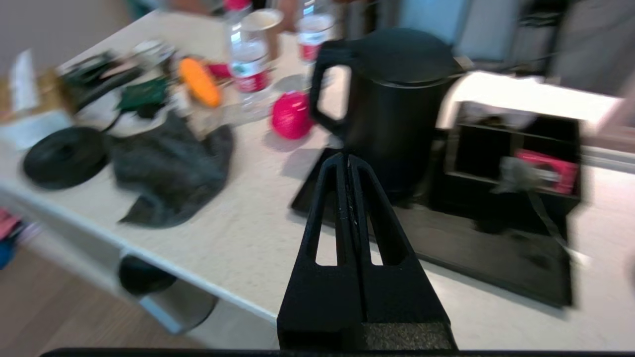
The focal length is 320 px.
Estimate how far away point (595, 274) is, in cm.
38.6
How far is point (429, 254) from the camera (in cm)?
40.8
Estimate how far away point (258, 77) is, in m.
0.528
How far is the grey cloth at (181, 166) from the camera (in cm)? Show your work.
Real size ~ 18.1 cm
Endpoints: (115, 178), (229, 159)
Apparent size = sqrt((229 - 115)**2 + (178 - 159)**2) = 116 px
Depth = focal length * real size / apparent size = 320 * 18.1 / 116 = 49.9 cm
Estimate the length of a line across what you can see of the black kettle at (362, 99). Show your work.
Real size ~ 16.6 cm
Endpoints: (312, 79), (434, 127)
Apparent size = sqrt((434 - 312)**2 + (127 - 79)**2) = 131 px
